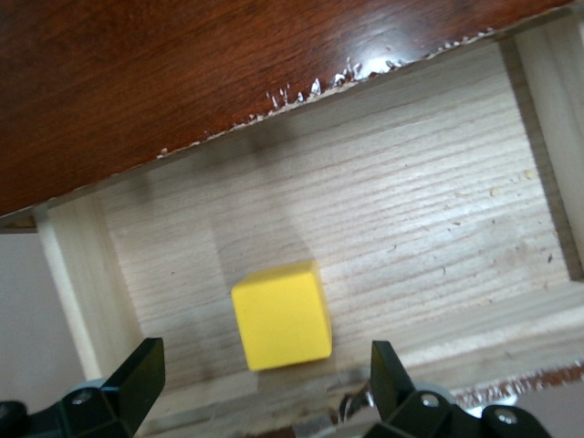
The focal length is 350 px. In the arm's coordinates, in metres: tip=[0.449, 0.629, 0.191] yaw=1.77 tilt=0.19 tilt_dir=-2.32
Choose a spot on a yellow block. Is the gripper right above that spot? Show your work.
Yellow block: at (278, 301)
Spot straight below the gripper: (280, 330)
Error right in the image ≈ -0.001 m
Error up in the image ≈ 0.016 m
Image right, in the arm's axes = (cos(yaw), sin(yaw)) = (cos(1.77), sin(1.77)) = (-0.198, 0.980)
Image up, in the arm's axes = (-sin(yaw), cos(yaw)) = (-0.980, -0.198)
Move = error right × image right + error up × image up = -0.001 × (-0.198, 0.980) + 0.016 × (-0.980, -0.198) = (-0.015, -0.004) m
New position = tip + move = (0.449, 0.629) + (-0.015, -0.004) = (0.434, 0.625) m
Distance to move = √((-0.015)² + (-0.004)²) = 0.016 m
Lined up (within 0.02 m)? 0.016 < 0.02, so yes
